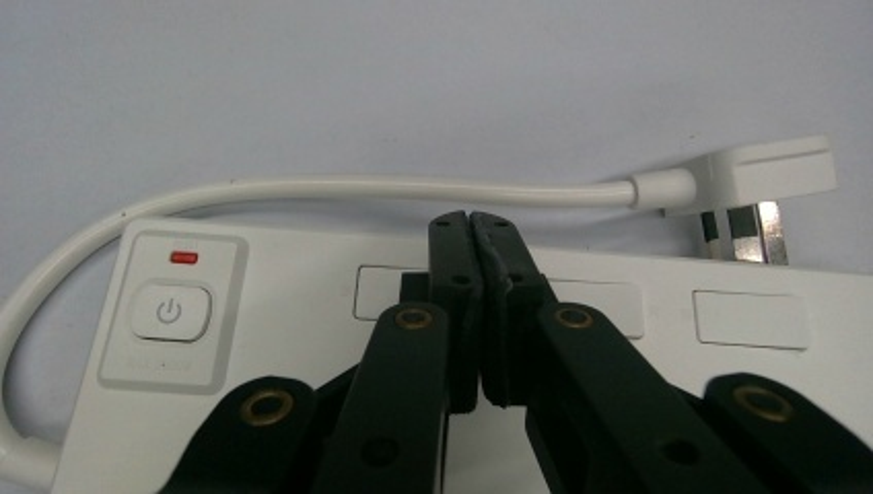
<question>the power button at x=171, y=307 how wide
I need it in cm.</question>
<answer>~1.8 cm</answer>
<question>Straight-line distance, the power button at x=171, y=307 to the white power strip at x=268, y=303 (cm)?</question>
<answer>~2.3 cm</answer>
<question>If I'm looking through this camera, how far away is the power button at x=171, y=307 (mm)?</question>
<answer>~108 mm</answer>
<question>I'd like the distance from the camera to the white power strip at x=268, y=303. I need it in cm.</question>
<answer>~11.1 cm</answer>
